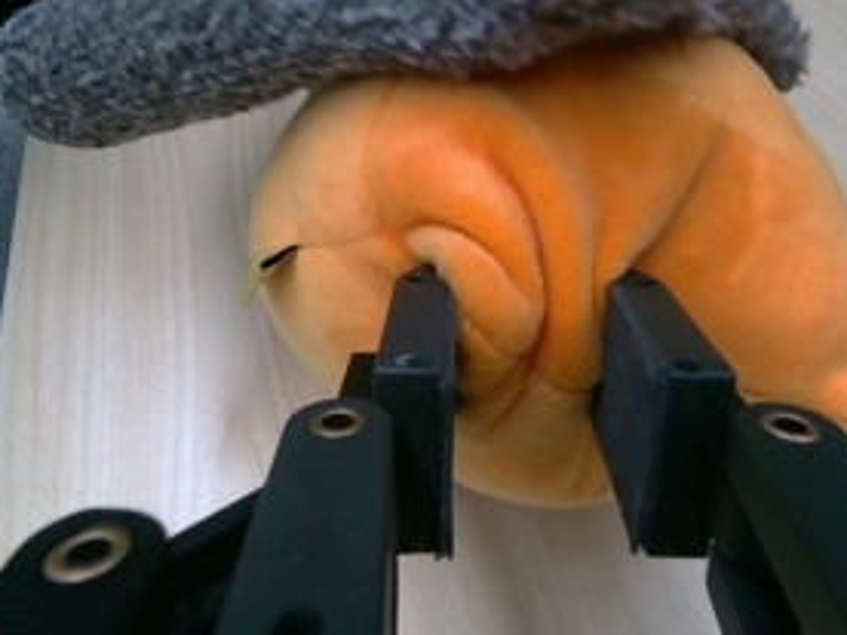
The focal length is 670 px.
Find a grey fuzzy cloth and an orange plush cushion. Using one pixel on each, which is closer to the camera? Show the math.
Grey fuzzy cloth: pixel (286, 10), depth ≈ 11.1 cm
Orange plush cushion: pixel (572, 170), depth ≈ 9.0 cm
Compare the depths: 9.0 < 11.1
Closer: orange plush cushion
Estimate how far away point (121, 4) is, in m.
0.13
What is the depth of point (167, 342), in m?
0.21
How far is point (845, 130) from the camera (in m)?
0.30
